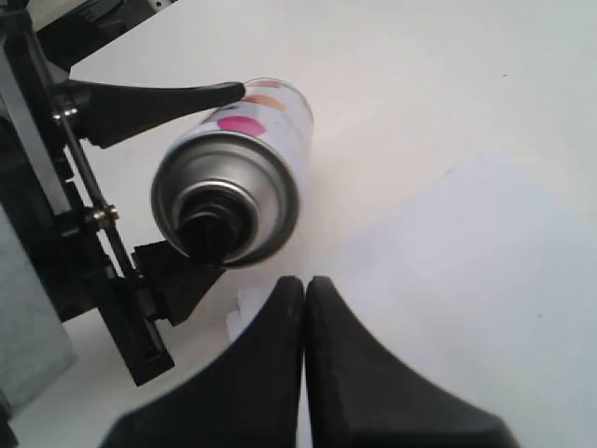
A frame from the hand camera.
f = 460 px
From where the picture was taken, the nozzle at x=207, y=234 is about 16.0 cm away.
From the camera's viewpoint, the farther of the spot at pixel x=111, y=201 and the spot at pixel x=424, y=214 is the spot at pixel x=111, y=201.
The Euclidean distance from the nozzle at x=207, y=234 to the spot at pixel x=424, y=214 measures 19.6 cm.
